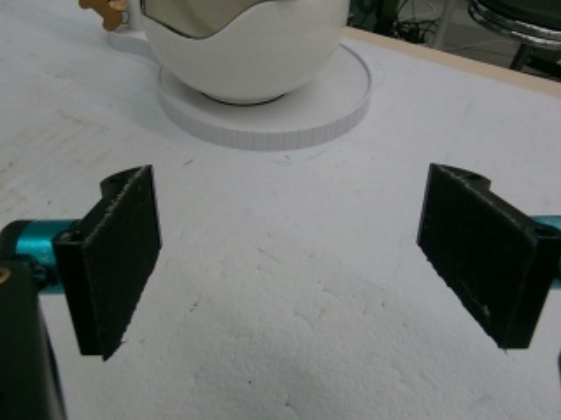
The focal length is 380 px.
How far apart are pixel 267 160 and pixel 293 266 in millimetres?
83

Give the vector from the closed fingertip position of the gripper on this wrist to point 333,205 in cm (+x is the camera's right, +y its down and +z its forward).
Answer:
(2.8, -0.9, 11.0)

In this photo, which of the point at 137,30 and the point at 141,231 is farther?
the point at 137,30

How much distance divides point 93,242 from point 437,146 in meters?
0.248

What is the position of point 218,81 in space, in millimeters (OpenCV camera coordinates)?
(-38, -78, 229)

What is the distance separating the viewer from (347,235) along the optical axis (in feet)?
0.686

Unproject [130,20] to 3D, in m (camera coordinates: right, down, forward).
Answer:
(-0.137, -0.173, 0.338)

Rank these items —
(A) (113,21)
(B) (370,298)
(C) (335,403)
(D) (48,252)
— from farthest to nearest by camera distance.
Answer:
(A) (113,21)
(B) (370,298)
(C) (335,403)
(D) (48,252)

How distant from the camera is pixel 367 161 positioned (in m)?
0.252

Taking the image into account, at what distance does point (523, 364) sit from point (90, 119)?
29.1 cm

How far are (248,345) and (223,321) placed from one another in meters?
0.016

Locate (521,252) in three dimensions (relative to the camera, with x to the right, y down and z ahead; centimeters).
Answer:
(4.8, 0.9, 7.8)

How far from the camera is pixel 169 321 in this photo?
16.8 centimetres

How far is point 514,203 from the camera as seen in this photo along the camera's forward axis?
23.4 centimetres

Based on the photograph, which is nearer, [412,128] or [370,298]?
[370,298]

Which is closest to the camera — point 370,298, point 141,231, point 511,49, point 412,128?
point 141,231

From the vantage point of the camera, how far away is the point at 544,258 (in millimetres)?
76

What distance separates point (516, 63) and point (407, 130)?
3.022ft

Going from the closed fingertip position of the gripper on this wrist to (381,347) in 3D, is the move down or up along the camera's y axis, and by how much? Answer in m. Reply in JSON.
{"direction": "down", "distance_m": 0.053}

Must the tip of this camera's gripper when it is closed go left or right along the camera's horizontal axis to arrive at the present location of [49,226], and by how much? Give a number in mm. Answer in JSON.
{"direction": "left", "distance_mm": 53}

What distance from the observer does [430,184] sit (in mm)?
112

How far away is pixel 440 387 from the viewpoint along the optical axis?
158 millimetres

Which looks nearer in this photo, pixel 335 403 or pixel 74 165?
pixel 335 403

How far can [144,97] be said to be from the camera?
29.0 centimetres

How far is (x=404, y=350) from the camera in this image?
0.167m

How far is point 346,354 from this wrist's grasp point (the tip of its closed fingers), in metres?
0.080

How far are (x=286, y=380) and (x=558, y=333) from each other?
126mm
